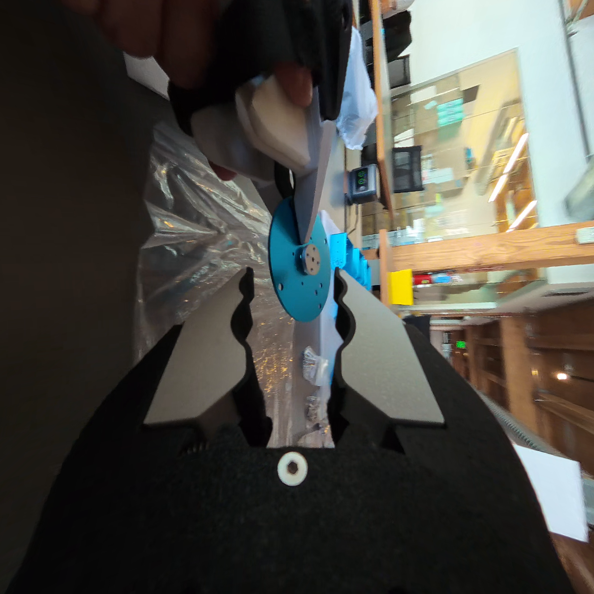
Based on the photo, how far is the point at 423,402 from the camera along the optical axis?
66 millimetres

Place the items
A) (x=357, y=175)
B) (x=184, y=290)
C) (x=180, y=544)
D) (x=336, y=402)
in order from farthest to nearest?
(x=357, y=175) → (x=184, y=290) → (x=336, y=402) → (x=180, y=544)

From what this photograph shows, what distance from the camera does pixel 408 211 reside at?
4.155m

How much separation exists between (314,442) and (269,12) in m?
0.364

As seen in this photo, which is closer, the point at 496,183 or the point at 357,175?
the point at 357,175

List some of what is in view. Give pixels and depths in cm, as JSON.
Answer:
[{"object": "silver hub", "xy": [311, 259], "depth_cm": 15.3}, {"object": "round blue disc", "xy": [289, 289], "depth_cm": 13.8}]

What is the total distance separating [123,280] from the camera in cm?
12.1

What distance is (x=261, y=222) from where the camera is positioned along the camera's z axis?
234 millimetres

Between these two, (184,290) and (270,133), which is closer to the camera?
(270,133)

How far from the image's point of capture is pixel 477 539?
41 mm

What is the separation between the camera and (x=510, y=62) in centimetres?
370.2

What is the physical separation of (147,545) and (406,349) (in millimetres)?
77

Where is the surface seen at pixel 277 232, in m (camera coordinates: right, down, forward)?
(-0.010, -0.035, 0.133)

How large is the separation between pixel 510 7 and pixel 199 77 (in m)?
6.457

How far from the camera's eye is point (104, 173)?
11.6 cm

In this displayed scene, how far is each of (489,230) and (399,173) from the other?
246.0cm

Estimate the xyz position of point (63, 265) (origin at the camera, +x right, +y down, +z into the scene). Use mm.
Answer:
(-94, -13, 101)

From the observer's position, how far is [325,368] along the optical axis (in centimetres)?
36.6
